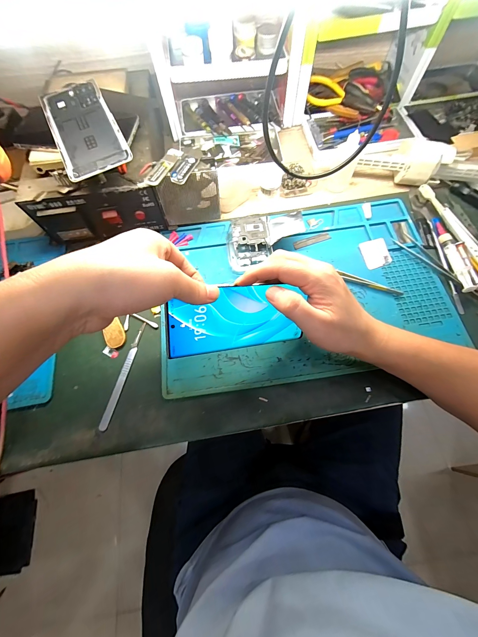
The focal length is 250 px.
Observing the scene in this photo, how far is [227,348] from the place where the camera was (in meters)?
0.27

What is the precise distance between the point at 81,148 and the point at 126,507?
41.75 inches

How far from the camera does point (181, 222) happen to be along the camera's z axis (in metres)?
0.37

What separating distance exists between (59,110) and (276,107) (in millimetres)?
361

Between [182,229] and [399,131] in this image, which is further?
[399,131]

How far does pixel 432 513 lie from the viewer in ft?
2.81

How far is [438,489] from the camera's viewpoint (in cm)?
88.4

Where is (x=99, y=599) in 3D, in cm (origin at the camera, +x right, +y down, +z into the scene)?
(-44.4, 89.4, 79.0)

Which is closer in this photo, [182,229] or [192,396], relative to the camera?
[192,396]

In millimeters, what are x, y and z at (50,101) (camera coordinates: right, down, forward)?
(-233, -269, 307)

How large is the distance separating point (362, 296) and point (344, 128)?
1.076 feet

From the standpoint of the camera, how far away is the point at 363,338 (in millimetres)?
230

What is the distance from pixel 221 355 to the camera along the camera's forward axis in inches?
12.16

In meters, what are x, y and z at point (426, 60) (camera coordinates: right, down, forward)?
(0.301, -0.413, 0.398)

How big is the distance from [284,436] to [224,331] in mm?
839

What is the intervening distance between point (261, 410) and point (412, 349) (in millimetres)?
164

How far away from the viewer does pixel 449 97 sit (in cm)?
46.9

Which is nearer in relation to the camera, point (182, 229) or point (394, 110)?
point (182, 229)

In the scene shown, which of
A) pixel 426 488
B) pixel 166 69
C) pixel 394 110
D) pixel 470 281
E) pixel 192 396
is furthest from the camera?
pixel 426 488

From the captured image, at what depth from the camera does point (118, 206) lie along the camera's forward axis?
0.32 meters

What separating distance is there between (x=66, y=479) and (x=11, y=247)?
36.41 inches

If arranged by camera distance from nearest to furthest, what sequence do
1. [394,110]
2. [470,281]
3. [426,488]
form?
[470,281] → [394,110] → [426,488]

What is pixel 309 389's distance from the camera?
11.38 inches
